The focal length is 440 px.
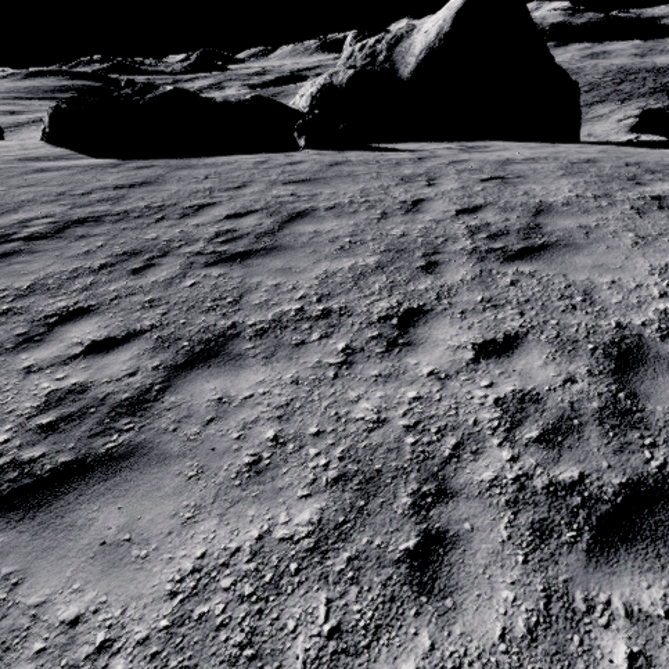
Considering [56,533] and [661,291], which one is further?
[661,291]

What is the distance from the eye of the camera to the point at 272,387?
410 cm

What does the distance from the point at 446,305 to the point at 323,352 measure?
5.15 feet

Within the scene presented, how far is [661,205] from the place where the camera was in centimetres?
702

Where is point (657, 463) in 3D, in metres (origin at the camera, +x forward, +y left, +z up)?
(2.83, -2.25, -0.90)

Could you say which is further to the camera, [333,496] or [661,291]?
[661,291]

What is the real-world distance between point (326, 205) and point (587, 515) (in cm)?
706

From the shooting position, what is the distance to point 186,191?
10.2m

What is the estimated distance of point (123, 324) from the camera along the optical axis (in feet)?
17.7

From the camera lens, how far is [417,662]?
2.07m

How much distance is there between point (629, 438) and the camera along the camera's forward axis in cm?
305

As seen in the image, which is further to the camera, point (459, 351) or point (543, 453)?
point (459, 351)

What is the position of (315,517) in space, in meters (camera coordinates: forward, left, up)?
(2.87, 0.12, -1.21)

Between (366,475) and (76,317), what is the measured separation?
4.36 meters

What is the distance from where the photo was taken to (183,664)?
2241mm

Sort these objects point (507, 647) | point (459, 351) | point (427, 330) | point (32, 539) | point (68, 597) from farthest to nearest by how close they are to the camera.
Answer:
point (427, 330) > point (459, 351) > point (32, 539) > point (68, 597) > point (507, 647)

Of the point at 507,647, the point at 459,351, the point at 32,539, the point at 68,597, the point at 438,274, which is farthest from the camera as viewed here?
the point at 438,274

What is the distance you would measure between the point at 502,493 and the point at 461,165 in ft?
31.4

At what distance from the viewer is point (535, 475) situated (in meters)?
2.89

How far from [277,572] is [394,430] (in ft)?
4.44

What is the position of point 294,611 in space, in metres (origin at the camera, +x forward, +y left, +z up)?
(2.38, 0.22, -1.54)

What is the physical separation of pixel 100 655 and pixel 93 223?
8.04m

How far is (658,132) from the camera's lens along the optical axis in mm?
16568
